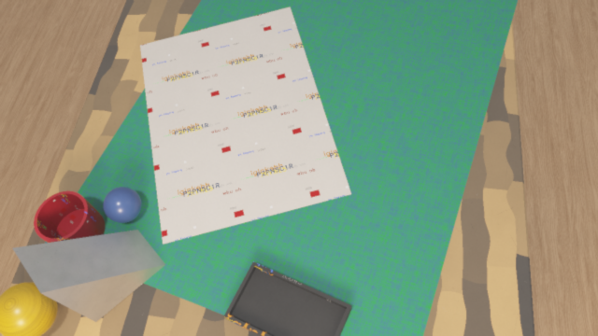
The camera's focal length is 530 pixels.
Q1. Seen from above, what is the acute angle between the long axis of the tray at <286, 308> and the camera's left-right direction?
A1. 26°

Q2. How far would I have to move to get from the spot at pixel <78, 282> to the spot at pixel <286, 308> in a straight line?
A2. 0.193 metres

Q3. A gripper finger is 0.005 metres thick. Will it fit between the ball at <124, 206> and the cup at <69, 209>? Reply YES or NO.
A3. YES

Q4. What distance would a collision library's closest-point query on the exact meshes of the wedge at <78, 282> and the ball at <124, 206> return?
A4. 0.010 metres

